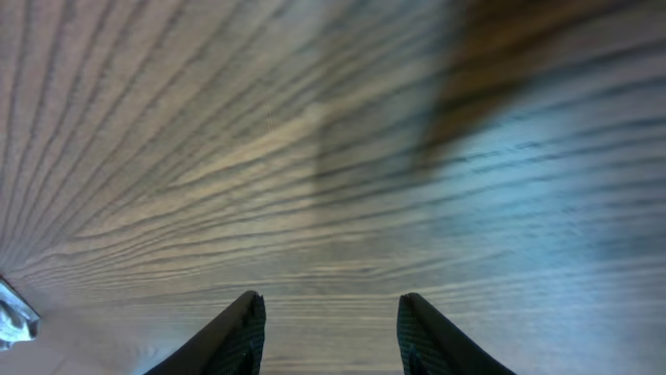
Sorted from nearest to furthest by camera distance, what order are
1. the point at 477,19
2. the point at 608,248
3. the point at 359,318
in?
the point at 477,19, the point at 608,248, the point at 359,318

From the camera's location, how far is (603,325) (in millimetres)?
123

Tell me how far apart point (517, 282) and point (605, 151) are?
60 millimetres

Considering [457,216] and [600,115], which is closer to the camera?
[600,115]

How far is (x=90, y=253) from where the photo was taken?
25.0 centimetres

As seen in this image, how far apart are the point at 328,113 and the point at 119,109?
0.085 meters

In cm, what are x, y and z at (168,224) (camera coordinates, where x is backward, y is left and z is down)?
(-17.7, 8.5, 2.0)

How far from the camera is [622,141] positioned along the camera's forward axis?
0.078 metres

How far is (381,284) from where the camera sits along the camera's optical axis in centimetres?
15.1

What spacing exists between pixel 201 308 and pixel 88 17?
0.208 meters

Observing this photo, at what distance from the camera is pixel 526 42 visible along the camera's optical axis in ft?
0.234

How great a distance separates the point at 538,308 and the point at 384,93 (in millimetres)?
105

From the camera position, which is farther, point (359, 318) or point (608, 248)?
point (359, 318)

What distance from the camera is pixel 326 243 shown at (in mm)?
144

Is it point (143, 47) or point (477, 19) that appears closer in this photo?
point (477, 19)

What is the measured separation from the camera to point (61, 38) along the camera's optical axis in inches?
4.44

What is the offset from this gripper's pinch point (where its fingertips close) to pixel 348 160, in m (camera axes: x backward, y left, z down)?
(-0.014, -0.006, -0.043)

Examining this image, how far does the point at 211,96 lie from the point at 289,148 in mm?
30

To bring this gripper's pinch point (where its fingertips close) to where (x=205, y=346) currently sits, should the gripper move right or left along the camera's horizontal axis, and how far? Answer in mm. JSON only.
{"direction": "left", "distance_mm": 23}

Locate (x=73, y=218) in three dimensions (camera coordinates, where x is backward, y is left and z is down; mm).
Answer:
(-214, 164, 21)

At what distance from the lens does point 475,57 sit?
0.251 feet

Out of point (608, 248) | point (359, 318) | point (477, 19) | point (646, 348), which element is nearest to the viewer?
point (477, 19)

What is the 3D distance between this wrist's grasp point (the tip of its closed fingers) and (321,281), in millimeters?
73

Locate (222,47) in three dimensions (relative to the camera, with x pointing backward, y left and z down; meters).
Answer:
(-0.095, 0.031, -0.039)

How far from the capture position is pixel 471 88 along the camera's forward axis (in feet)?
0.266

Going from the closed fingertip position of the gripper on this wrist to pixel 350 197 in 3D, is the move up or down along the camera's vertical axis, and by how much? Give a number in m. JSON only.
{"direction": "up", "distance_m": 0.031}

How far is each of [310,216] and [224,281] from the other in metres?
0.101
